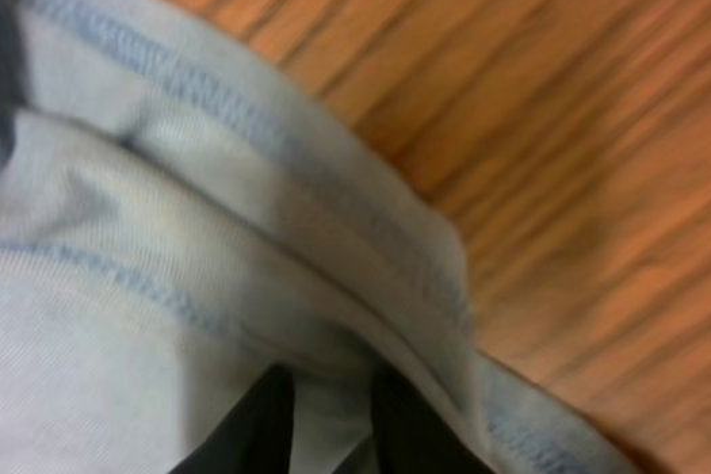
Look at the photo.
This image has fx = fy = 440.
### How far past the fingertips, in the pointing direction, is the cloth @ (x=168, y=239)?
1.2 centimeters

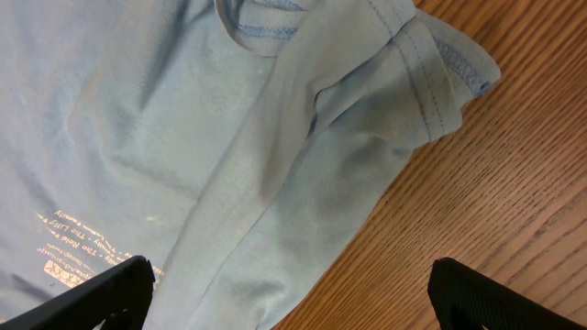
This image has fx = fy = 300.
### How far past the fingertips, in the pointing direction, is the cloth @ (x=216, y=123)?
11.3 centimeters

